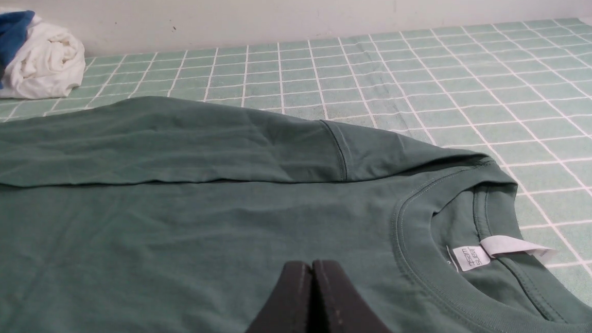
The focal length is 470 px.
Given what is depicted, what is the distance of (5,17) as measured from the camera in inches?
27.05

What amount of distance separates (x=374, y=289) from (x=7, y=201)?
328 millimetres

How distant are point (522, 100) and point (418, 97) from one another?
11.3 centimetres

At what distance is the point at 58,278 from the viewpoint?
0.33 meters

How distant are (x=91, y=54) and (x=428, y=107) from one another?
0.55 metres

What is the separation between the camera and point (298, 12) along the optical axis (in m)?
0.74

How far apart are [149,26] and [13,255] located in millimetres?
485

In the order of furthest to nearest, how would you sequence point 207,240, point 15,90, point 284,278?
point 15,90 > point 207,240 > point 284,278

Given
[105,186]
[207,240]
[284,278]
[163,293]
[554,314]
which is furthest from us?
[105,186]

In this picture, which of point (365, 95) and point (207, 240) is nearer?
point (207, 240)

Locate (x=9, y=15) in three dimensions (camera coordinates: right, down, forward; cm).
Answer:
(-41.7, -22.0, 68.6)

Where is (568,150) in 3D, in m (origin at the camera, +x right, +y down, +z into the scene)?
(0.251, -0.015, 0.433)

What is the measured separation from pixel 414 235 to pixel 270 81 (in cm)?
35.3

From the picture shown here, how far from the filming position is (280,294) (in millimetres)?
95

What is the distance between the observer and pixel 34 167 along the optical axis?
0.45 meters

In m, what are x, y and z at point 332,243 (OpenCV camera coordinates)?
(0.027, 0.058, 0.347)

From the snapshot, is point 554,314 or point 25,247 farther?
point 25,247

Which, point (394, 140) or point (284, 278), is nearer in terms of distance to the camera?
point (284, 278)

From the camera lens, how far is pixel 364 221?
36.5cm

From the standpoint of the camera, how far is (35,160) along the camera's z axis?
0.46m

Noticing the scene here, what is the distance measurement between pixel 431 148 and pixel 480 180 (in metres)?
0.05

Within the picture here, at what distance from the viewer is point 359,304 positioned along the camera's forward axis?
0.09 m

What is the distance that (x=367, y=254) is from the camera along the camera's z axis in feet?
1.10
